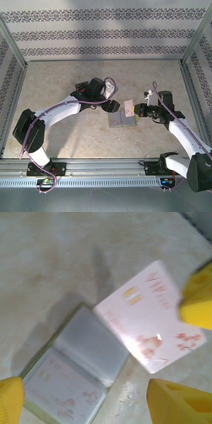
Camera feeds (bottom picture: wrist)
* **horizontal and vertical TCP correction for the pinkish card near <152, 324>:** 0.051 meters to the right / 0.009 meters up
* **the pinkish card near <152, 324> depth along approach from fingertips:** 0.054 meters
